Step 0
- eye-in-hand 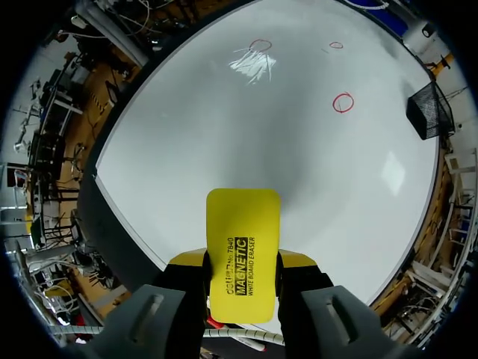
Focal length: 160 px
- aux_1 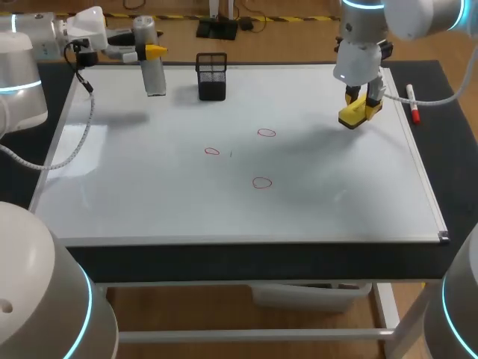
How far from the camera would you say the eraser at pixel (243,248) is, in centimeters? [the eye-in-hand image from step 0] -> approximately 9 cm
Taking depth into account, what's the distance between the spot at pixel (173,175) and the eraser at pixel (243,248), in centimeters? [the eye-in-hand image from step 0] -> approximately 15 cm
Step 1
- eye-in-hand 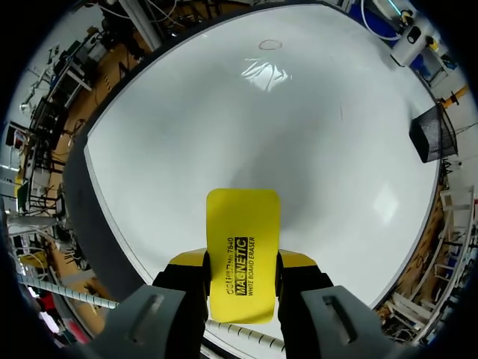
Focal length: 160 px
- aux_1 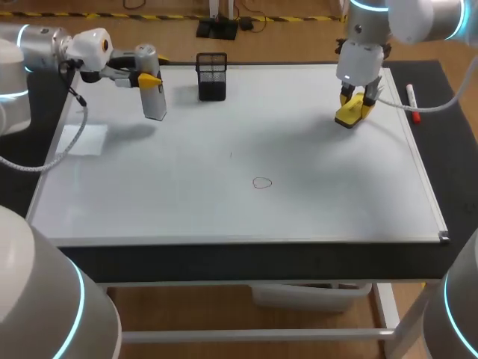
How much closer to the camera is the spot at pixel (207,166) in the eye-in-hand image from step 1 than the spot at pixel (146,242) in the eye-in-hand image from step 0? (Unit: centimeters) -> 3 cm
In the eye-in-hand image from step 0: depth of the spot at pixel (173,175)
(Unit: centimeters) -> approximately 19 cm
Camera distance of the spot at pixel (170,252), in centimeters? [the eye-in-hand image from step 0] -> approximately 19 cm
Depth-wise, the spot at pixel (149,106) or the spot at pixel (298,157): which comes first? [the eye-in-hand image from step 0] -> the spot at pixel (298,157)
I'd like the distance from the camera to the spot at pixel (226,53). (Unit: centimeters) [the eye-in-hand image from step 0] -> approximately 19 cm
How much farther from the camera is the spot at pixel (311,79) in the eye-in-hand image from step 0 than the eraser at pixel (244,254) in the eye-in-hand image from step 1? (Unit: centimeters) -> 9 cm
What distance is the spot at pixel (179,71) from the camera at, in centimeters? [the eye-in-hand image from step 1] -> approximately 19 cm
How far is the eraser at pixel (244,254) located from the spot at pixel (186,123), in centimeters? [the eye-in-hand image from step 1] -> approximately 16 cm
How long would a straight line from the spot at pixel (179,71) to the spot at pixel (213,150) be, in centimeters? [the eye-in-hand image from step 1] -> approximately 16 cm
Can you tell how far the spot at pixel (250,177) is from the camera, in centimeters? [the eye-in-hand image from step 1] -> approximately 16 cm
